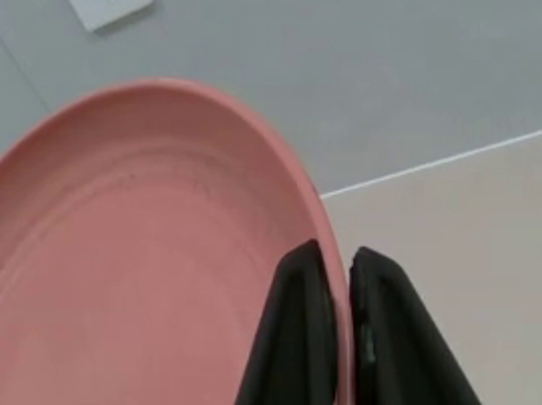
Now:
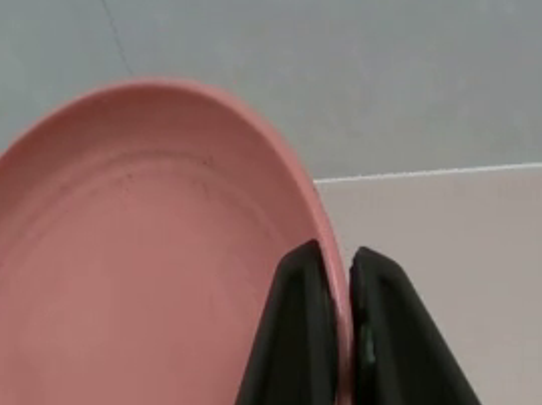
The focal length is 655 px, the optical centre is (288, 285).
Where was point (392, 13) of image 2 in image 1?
[311, 26]
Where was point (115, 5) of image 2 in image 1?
[39, 79]
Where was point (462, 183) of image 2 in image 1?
[424, 180]
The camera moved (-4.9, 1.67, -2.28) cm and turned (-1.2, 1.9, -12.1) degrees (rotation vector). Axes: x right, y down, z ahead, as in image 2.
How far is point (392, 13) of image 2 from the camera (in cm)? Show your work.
Same point in image 1: (311, 26)
Lens distortion: small
Corrected for the turn = (311, 26) rotated by (1.2, -1.9, 12.1) degrees = (345, 19)
Disparity in x = 345 - 392 = -47 px
Pixels from centre = 345 - 288 = 57 px
Depth = (focal length * move right - pixels from centre * move ahead) / disparity = (655 * (-4.9) - 57 * (-2.28)) / (-47) = (-3209.5 - (-129.96)) / (-47) = -3079.54 / (-47) = 65.5 cm
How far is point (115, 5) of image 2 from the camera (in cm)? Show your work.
Same point in image 1: (39, 79)
Lens distortion: small
Corrected for the turn = (39, 79) rotated by (1.2, -1.9, 12.1) degrees = (63, 10)
Disparity in x = 63 - 115 = -52 px
Pixels from centre = 63 - 288 = -225 px
Depth = (focal length * move right - pixels from centre * move ahead) / disparity = (655 * (-4.9) - (-225) * (-2.28)) / (-52) = (-3209.5 - 513) / (-52) = -3722.5 / (-52) = 71.6 cm
